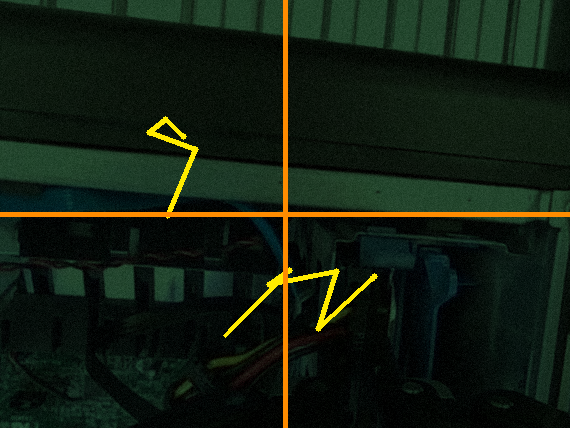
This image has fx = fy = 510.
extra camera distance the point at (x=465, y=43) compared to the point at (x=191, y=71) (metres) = 0.179
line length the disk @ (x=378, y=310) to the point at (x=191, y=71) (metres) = 0.096
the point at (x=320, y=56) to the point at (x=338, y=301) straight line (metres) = 0.081
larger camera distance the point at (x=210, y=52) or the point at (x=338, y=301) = point at (x=338, y=301)
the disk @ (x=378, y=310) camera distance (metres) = 0.170
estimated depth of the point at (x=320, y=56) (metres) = 0.143
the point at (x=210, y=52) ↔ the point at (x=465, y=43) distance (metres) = 0.233
